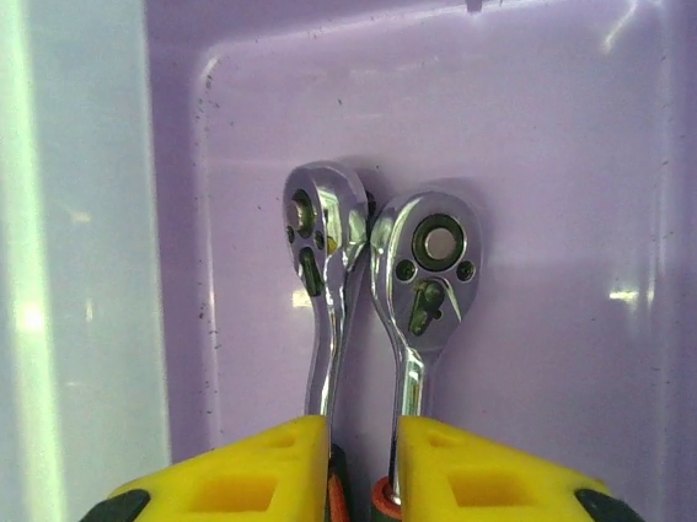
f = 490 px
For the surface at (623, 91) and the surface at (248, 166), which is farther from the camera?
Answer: surface at (248, 166)
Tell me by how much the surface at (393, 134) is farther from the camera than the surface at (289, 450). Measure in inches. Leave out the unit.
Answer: 2.4
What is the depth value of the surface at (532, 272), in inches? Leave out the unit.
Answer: 5.0
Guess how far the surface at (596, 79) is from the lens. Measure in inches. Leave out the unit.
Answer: 4.6
